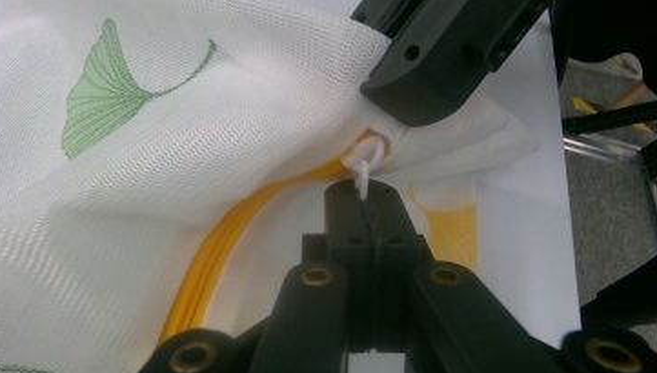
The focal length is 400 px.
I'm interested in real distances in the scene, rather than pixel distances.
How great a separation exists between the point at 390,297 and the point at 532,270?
0.095 metres

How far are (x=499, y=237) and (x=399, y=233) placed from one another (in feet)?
0.282

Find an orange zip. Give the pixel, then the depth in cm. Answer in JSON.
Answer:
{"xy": [213, 250], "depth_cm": 11.7}

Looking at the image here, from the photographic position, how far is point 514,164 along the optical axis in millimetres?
170

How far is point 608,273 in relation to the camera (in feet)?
3.008

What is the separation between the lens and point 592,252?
36.78 inches

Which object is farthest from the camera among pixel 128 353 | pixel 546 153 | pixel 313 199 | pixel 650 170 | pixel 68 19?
pixel 650 170

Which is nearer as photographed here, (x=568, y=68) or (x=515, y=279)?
(x=515, y=279)

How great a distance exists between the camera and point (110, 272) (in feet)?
0.325

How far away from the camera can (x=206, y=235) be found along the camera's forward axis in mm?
120

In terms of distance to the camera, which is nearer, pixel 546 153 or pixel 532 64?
pixel 546 153

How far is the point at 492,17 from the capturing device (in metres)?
0.092

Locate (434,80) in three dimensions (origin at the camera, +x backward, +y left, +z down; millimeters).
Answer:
(-81, -21, -21)

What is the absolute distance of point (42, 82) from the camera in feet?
0.465

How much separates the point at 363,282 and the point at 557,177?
5.25 inches

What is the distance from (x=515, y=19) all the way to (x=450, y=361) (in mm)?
79

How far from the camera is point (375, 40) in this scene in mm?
87

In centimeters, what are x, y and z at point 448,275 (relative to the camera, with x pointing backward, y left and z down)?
(-7.2, -2.2, 1.6)
